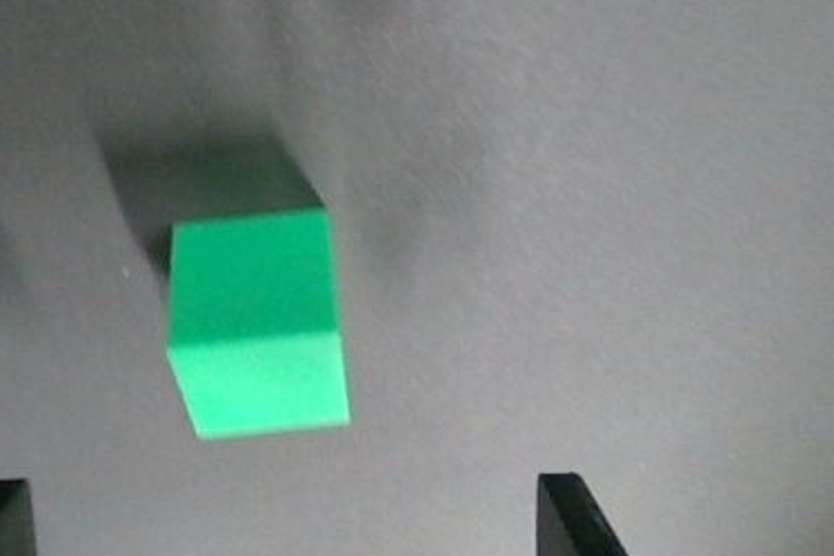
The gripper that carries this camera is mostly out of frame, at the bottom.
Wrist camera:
Moving straight along its axis, the tool tip reaches the level of the green cube at [259, 325] after 1.4 centimeters.
Measured left/right from the fingertips, the green cube at [259, 325] sits 0.7 centimeters to the left.
Aligning the fingers with the green cube at [259, 325], as seen in the wrist camera, takes a vertical move of 3.7 centimeters up.
